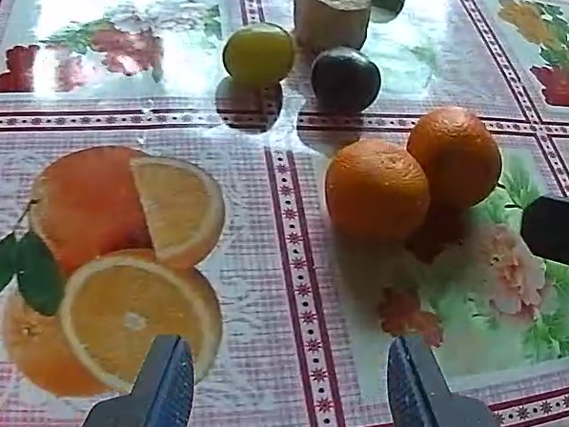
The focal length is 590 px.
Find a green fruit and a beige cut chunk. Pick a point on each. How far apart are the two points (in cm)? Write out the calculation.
Green fruit: at (258, 54), depth ≈ 21.9 cm
Beige cut chunk: at (333, 9), depth ≈ 23.3 cm
Gap across the image ≈ 3.8 cm
Depth gap = 23.3 - 21.9 = 1.4 cm
Straight-line distance = sqrt(gap across the image^2 + depth gap^2) = sqrt(3.8^2 + 1.4^2) = 4.0 cm
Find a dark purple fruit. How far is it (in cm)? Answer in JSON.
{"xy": [344, 78], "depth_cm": 22.0}
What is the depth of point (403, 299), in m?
0.186
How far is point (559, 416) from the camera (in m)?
0.169
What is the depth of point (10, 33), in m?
0.229
